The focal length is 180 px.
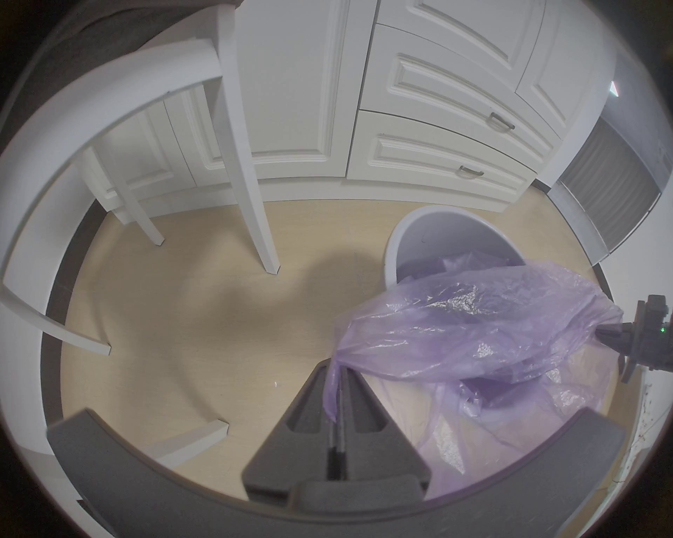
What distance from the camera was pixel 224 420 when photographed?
23.2cm

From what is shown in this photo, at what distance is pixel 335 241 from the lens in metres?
0.450

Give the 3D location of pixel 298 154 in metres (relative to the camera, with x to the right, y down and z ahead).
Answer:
(-0.085, -0.273, 0.380)

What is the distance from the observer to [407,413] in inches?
9.69

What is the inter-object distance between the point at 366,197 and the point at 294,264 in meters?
0.309

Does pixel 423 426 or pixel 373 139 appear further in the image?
pixel 373 139

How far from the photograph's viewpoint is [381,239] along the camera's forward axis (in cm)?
47.1

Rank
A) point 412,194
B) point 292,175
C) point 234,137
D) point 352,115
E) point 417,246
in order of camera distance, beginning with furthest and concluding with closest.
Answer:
point 412,194 → point 292,175 → point 352,115 → point 417,246 → point 234,137

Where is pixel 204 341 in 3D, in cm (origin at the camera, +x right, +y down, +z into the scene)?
(-25.6, 14.0, 29.6)

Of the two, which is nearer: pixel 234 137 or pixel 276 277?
pixel 234 137

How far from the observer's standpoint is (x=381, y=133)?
351mm

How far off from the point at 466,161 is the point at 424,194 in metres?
0.171

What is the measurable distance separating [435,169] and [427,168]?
2.8 centimetres

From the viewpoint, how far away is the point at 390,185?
1.633 feet

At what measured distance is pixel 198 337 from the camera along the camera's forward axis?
0.975ft

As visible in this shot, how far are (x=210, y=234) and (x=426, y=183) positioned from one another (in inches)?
25.19

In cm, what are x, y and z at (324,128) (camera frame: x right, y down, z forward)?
(-2.2, -30.6, 33.1)

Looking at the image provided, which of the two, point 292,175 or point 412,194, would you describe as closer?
point 292,175

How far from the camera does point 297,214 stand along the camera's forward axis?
483mm

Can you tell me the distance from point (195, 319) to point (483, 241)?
1.723ft

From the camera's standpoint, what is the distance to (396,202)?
21.89 inches

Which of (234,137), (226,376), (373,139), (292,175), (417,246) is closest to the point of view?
(234,137)

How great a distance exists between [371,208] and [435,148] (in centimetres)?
25.1
